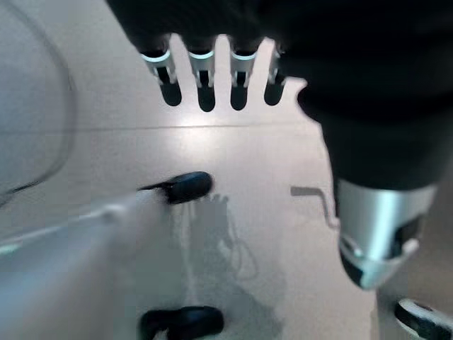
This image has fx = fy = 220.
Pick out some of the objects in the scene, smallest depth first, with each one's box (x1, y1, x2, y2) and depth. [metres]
1. black shoe: [139, 306, 224, 340]; 0.515 m
2. black shoe: [138, 171, 213, 205]; 0.539 m

